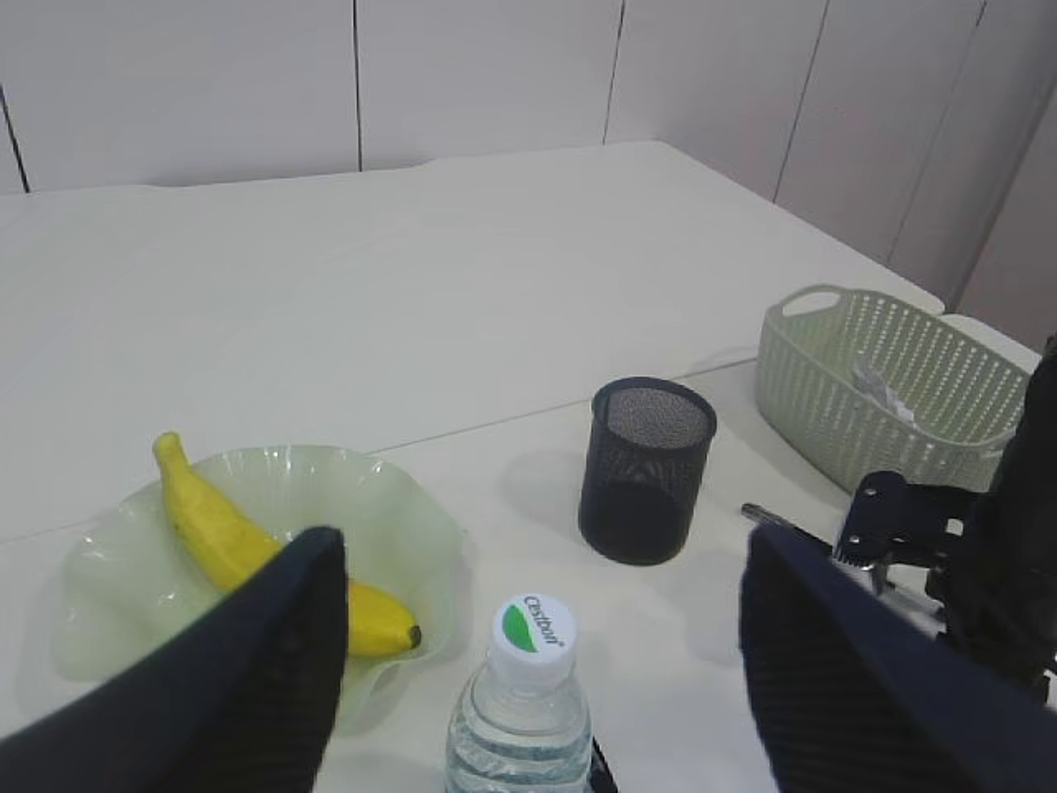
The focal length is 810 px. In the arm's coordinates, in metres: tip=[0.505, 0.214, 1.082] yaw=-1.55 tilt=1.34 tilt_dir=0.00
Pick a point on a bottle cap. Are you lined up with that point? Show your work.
Bottle cap: pixel (534, 628)
Going straight down, the gripper lands: below the image
Gap right in the image ≈ 0.015 m
Gap up in the image ≈ 0.108 m
Image right, in the arm's axes = (cos(yaw), sin(yaw)) = (cos(-1.55), sin(-1.55)) = (0.021, -1.000)
Image up, in the arm's axes = (-sin(yaw), cos(yaw)) = (1.000, 0.021)
Move = gap right × image right + gap up × image up = 0.015 × (0.021, -1.000) + 0.108 × (1.000, 0.021) = (0.108, -0.013) m
Target = tip + move = (0.505, 0.214) + (0.108, -0.013) = (0.613, 0.201) m
Distance to move = √(0.108² + (-0.013)²) = 0.109 m
Lined up (within 0.02 m)? 0.109 ≥ 0.02, so no
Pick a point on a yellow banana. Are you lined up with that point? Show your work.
Yellow banana: pixel (222, 537)
Going straight down, the gripper lands: below the image
Gap right in the image ≈ -0.160 m
Gap up in the image ≈ 0.267 m
Image right, in the arm's axes = (cos(yaw), sin(yaw)) = (cos(-1.55), sin(-1.55)) = (0.021, -1.000)
Image up, in the arm's axes = (-sin(yaw), cos(yaw)) = (1.000, 0.021)
Move = gap right × image right + gap up × image up = -0.160 × (0.021, -1.000) + 0.267 × (1.000, 0.021) = (0.264, 0.166) m
Target = tip + move = (0.505, 0.214) + (0.264, 0.166) = (0.769, 0.380) m
Distance to move = √(0.264² + 0.166²) = 0.312 m
Lined up (within 0.02 m)? 0.312 ≥ 0.02, so no
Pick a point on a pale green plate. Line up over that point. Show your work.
Pale green plate: pixel (134, 585)
Going straight down, the gripper lands: below the image
Gap right in the image ≈ -0.202 m
Gap up in the image ≈ 0.239 m
Image right, in the arm's axes = (cos(yaw), sin(yaw)) = (cos(-1.55), sin(-1.55)) = (0.021, -1.000)
Image up, in the arm's axes = (-sin(yaw), cos(yaw)) = (1.000, 0.021)
Move = gap right × image right + gap up × image up = -0.202 × (0.021, -1.000) + 0.239 × (1.000, 0.021) = (0.235, 0.207) m
Target = tip + move = (0.505, 0.214) + (0.235, 0.207) = (0.740, 0.421) m
Distance to move = √(0.235² + 0.207²) = 0.313 m
Lined up before moving (within 0.02 m)? 0.313 ≥ 0.02, so no
